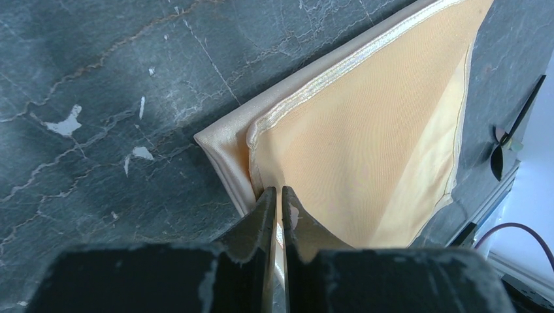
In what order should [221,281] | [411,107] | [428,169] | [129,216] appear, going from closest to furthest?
[221,281], [129,216], [411,107], [428,169]

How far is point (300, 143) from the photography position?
0.15 m

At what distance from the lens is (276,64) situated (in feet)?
0.42

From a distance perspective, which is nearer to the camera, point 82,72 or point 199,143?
point 82,72

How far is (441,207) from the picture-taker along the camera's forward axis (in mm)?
331

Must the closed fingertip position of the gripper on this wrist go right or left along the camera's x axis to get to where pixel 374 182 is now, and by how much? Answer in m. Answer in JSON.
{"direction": "right", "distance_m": 0.073}

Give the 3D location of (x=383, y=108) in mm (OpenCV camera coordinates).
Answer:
(68, -33, 188)

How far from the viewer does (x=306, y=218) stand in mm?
99

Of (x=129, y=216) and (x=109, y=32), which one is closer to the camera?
(x=109, y=32)

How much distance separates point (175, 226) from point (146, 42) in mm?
76

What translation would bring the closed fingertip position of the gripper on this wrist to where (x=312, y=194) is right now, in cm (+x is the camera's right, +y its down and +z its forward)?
(2.1, 0.4, 2.2)

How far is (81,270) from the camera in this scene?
32 mm

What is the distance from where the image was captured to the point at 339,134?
0.555ft

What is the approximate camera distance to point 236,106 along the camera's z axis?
4.85 inches

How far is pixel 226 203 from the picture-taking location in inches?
5.45

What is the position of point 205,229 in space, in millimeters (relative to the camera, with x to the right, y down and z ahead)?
(-37, 35, 136)

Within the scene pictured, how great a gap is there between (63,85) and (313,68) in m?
0.10

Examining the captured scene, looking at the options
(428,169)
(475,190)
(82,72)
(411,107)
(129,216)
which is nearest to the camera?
(82,72)

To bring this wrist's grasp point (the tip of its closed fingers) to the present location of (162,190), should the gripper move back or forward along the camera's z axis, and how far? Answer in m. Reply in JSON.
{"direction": "back", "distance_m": 0.034}

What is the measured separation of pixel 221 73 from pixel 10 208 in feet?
0.27

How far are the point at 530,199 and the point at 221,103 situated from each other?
0.74m

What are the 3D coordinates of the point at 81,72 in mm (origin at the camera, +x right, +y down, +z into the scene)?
(-61, -26, 86)

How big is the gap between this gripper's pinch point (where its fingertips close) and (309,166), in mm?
26

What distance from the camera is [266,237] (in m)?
0.08

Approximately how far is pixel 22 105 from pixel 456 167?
0.36 metres

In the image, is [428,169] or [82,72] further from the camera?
[428,169]

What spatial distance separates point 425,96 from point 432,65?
0.075ft
